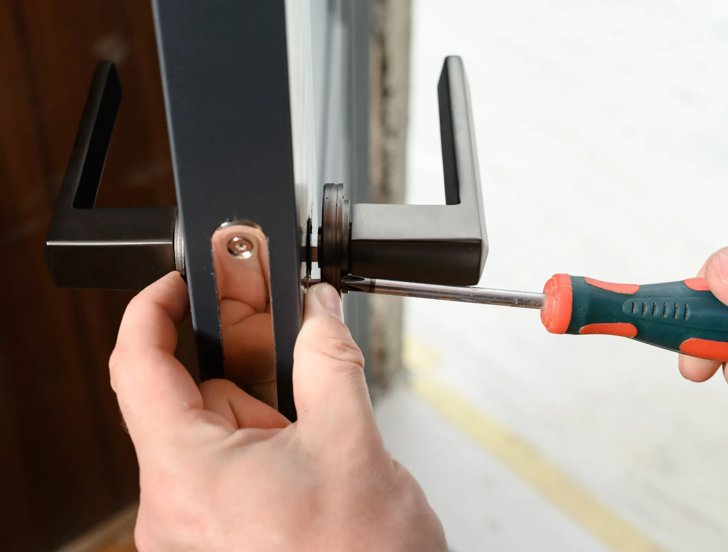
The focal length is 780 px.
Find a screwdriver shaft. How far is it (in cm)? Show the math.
Location: (446, 291)
Edge pixels: (341, 281), (545, 302)
Apparent size = √((545 − 341)² + (302 − 281)²) = 205 px
Actual size ≈ 7.1 cm
Depth = focal length × actual size ÷ apparent size = 780 × 7.1 ÷ 205 = 27.0 cm
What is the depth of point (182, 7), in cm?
18.4
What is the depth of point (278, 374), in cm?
24.5
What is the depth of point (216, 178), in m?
0.20
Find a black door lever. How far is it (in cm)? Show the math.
Location: (416, 226)
Edge pixels: (343, 289), (468, 88)
Apparent size = √((468 − 343)² + (289 − 88)²) = 237 px
Actual size ≈ 7.5 cm
Depth = focal length × actual size ÷ apparent size = 780 × 7.5 ÷ 237 = 24.7 cm
